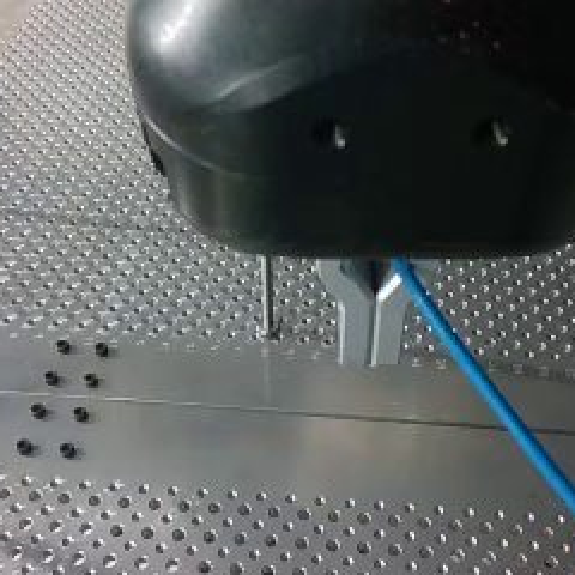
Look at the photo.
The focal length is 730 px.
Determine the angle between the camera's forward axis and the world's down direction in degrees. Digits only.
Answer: 43
